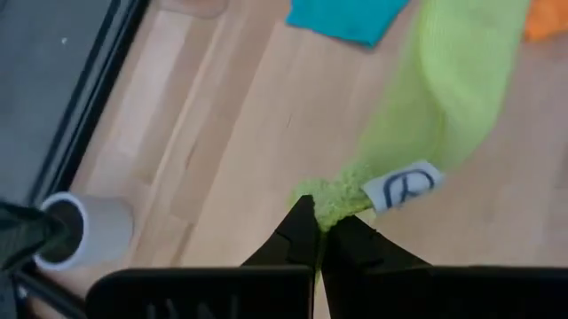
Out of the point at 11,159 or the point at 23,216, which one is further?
the point at 11,159

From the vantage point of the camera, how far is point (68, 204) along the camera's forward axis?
36.4 centimetres

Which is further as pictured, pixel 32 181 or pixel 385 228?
pixel 32 181

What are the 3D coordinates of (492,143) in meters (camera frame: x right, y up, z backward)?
(0.231, 0.021, -0.320)

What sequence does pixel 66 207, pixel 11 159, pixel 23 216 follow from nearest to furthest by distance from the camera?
pixel 23 216
pixel 66 207
pixel 11 159

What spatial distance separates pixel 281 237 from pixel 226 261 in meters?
0.327

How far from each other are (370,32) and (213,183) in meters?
0.293

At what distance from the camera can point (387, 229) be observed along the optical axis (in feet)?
1.083

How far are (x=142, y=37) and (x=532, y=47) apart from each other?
550 millimetres

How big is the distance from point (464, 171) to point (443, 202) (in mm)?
43

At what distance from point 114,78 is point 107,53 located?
0.131 feet

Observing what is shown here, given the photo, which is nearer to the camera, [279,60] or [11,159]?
[279,60]

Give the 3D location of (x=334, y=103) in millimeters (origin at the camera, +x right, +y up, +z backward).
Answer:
(62, 77, -374)

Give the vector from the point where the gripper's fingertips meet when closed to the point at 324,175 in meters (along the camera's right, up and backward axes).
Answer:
(0.037, 0.003, -0.251)

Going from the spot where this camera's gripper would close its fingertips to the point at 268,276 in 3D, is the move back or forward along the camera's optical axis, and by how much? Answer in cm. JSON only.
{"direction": "back", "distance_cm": 7.4}

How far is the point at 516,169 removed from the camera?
1.013 feet

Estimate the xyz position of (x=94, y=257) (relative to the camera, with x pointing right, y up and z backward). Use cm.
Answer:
(-24.9, -12.3, -36.9)

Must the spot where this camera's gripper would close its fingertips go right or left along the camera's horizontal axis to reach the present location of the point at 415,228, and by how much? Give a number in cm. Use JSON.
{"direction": "right", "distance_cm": 13.6}

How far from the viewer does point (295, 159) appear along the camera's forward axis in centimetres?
37.3

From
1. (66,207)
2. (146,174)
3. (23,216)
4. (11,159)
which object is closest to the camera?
(23,216)

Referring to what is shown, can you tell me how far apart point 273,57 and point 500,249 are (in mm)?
360

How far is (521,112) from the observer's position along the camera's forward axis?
12.52 inches

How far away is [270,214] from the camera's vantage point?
0.368 metres

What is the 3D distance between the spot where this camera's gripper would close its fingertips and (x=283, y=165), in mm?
267

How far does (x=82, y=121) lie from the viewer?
1.486 ft

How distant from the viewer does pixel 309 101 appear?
38.3cm

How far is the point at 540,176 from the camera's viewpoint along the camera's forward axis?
0.302 metres
